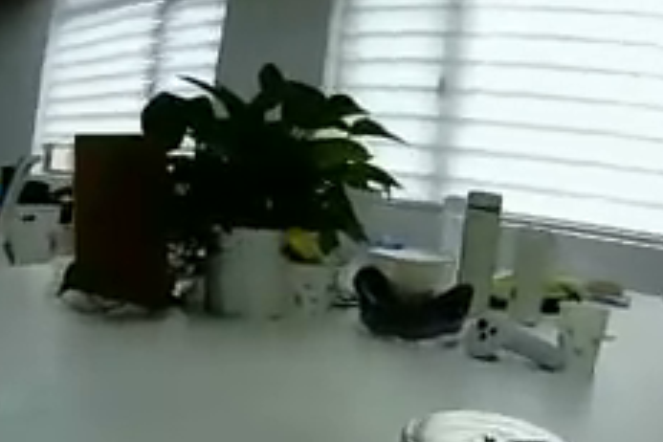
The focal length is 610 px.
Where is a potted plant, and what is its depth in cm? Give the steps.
Pixel: (262, 193)
Edge pixels: (174, 212), (371, 159)
Span in the image = sqrt((371 - 174)**2 + (212 - 159)**2) = 204 px
Actual span ~ 28.9 cm
Depth = focal length * actual span / span in the image = 610 * 28.9 / 204 = 86.4 cm
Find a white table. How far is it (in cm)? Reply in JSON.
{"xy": [90, 411], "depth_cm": 44.5}
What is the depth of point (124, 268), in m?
0.840
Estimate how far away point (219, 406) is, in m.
0.501
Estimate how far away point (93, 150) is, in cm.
85.0
